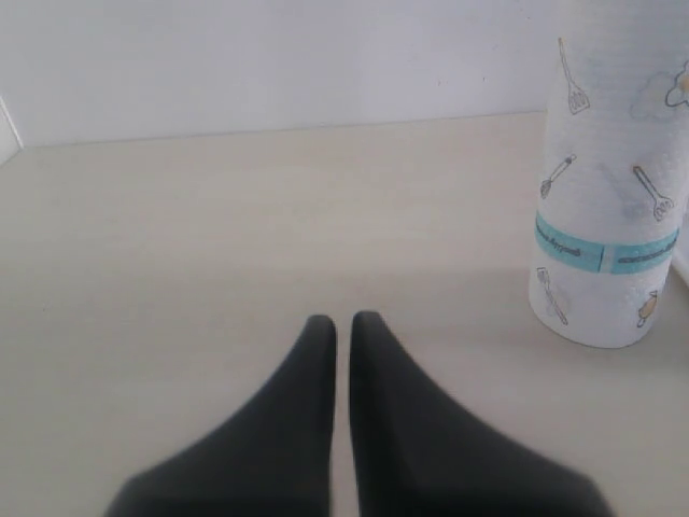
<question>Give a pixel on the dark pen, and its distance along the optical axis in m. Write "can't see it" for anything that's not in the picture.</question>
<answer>can't see it</answer>
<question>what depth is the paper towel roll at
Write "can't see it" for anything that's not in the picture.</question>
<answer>0.294 meters</answer>
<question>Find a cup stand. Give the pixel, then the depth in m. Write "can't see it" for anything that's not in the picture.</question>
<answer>can't see it</answer>
